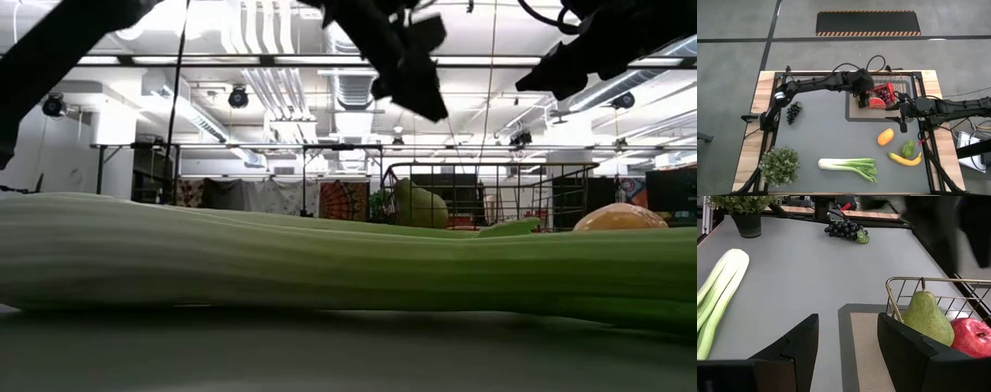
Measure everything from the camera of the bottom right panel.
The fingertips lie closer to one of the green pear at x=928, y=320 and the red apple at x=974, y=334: the green pear.
